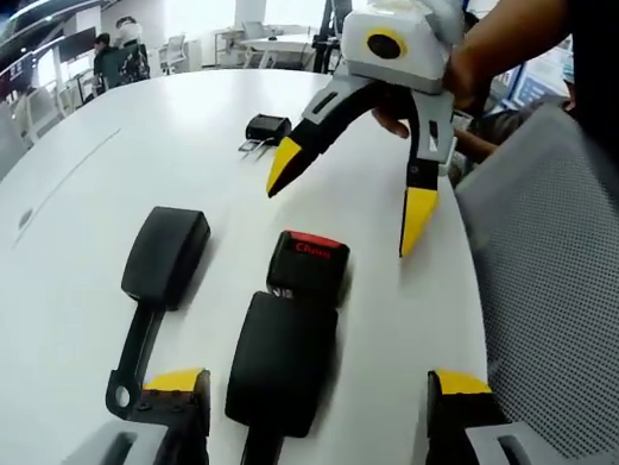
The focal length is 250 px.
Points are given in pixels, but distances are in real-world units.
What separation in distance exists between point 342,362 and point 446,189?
0.775 feet

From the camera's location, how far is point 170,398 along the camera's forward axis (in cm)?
6.4

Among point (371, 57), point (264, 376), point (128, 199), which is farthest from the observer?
point (128, 199)

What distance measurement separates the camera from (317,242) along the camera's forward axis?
16.1 cm

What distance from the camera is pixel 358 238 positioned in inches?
8.03

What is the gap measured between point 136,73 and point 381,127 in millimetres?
2720

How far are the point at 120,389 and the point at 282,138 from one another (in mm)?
300

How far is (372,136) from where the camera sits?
33.6 cm

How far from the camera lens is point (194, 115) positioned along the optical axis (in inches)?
14.07

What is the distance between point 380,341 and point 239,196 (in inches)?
6.77

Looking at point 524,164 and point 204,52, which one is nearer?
point 524,164

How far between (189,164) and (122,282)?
165 mm

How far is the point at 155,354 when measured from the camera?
0.415 feet

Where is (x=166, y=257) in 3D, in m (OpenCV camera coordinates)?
(-0.095, 0.015, 0.147)

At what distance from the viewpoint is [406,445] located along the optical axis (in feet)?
0.331

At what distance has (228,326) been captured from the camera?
147mm

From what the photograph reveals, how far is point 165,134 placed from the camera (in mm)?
312

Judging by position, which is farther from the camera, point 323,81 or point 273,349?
point 323,81

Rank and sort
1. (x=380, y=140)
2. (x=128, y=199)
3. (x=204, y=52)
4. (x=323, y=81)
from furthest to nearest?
(x=204, y=52), (x=323, y=81), (x=380, y=140), (x=128, y=199)

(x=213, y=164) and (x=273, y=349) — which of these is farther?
(x=213, y=164)

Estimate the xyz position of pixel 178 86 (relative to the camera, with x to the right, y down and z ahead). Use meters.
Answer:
(-0.337, -0.384, 0.507)

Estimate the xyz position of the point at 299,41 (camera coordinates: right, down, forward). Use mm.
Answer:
(-86, -1515, 1562)

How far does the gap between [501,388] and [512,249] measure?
12.7 cm
